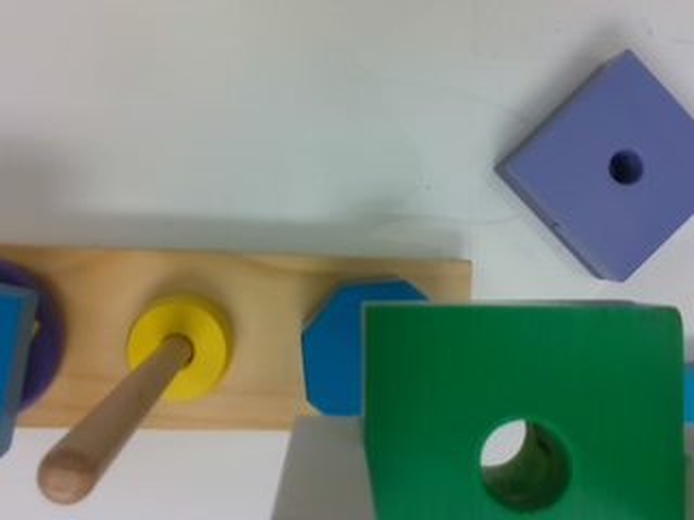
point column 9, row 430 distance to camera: 10.8 in
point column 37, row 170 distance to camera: 13.1 in
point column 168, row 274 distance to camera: 12.6 in
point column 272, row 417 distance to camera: 12.9 in
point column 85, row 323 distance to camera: 12.5 in
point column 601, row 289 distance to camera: 13.9 in
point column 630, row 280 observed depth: 13.9 in
